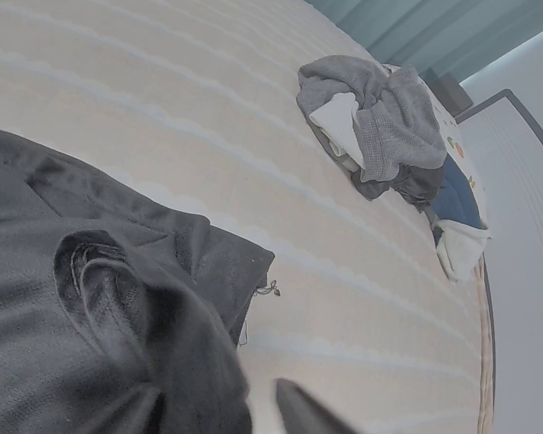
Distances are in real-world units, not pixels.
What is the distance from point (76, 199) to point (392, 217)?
406 mm

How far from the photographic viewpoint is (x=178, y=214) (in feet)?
0.466

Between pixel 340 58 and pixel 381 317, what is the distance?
38.1 centimetres

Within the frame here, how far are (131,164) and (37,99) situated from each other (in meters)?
0.097

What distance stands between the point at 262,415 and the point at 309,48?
637 mm

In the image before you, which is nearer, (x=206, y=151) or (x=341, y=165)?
(x=206, y=151)

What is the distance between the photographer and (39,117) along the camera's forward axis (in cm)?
13.0

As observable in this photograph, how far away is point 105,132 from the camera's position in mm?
159

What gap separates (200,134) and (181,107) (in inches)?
1.31

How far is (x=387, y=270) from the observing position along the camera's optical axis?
32.2 centimetres

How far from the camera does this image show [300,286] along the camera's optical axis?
21.4 centimetres

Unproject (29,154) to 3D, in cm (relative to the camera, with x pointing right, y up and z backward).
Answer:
(-14.1, 4.5, -10.8)

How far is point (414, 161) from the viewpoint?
325 mm

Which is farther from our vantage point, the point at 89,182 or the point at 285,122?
the point at 285,122

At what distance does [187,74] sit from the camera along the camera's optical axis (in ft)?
0.783

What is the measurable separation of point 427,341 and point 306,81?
1.421 ft

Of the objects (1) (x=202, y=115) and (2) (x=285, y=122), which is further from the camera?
(2) (x=285, y=122)

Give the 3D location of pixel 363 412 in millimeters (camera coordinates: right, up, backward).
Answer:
(103, -190, -206)

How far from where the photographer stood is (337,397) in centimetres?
19.2

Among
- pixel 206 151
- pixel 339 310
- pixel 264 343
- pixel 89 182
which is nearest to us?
pixel 89 182

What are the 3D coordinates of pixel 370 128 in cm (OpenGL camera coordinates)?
(12.0, 10.7, -30.1)

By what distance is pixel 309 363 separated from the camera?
188mm

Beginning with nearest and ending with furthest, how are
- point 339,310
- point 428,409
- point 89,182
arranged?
1. point 89,182
2. point 339,310
3. point 428,409
